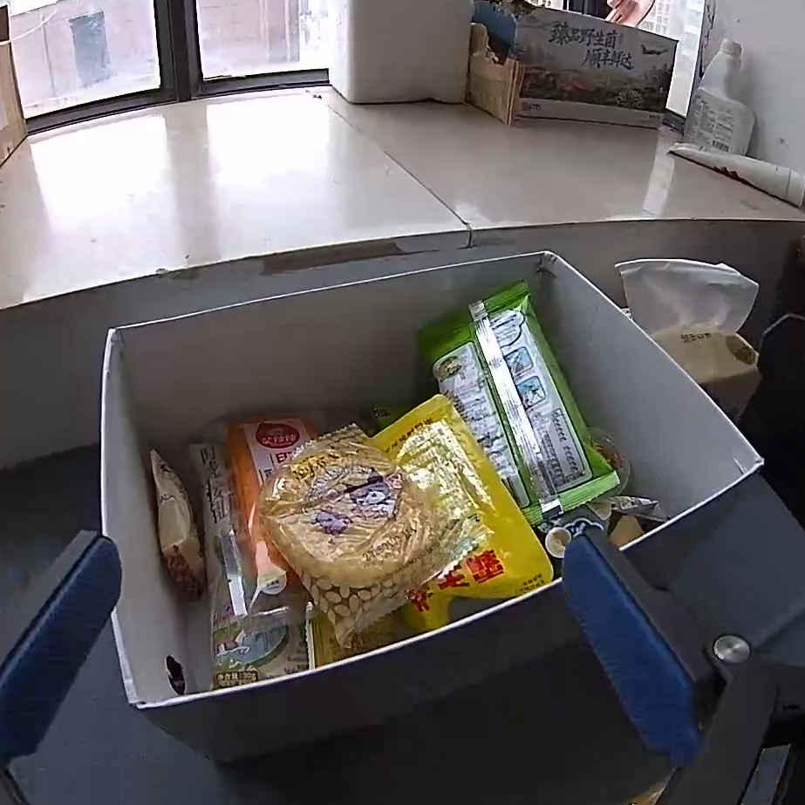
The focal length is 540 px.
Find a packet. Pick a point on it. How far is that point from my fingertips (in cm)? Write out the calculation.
Where the fingertips would meet: pixel (345, 519), depth: about 13.1 cm
Packet: pixel (494, 360), depth: about 29.7 cm
Ahead = object depth - fingertip depth = 29.7 - 13.1 = 16.6 cm
Right of the fingertips: about 8.4 cm
Down from the fingertips: about -4.6 cm
Distance = sqrt(ahead^2 + right^2 + down^2) = sqrt(16.6^2 + 8.4^2 + (-4.6)^2) = 19.2 cm
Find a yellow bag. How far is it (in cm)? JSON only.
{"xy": [431, 443], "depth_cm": 28.7}
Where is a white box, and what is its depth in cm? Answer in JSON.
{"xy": [344, 344], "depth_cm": 33.2}
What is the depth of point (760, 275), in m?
0.473
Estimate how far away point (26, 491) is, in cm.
33.8
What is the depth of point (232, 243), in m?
0.333
